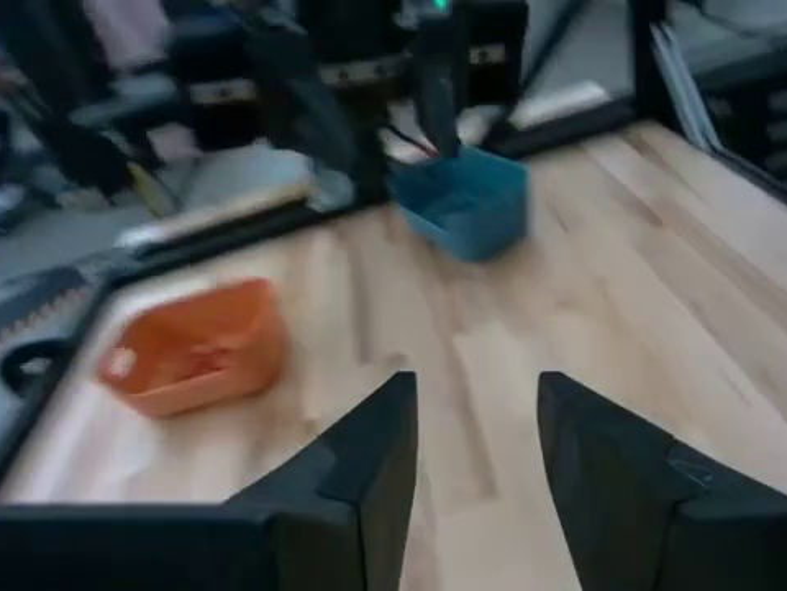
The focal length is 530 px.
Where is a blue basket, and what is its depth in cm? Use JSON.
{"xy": [461, 196], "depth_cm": 62.2}
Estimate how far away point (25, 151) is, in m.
4.436
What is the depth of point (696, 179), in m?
0.540
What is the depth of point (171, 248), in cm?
70.4
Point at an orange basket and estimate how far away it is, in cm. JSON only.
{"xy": [194, 355], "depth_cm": 51.6}
